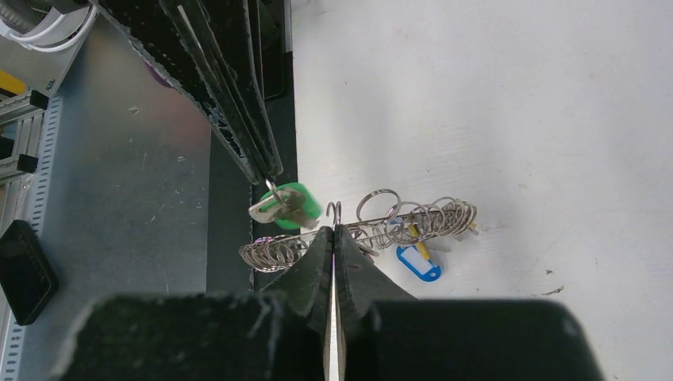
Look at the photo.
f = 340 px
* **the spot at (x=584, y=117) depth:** 306 mm
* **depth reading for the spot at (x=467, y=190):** 328 mm
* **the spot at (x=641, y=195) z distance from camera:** 279 mm
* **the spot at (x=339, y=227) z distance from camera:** 144 mm
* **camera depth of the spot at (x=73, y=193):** 535 mm
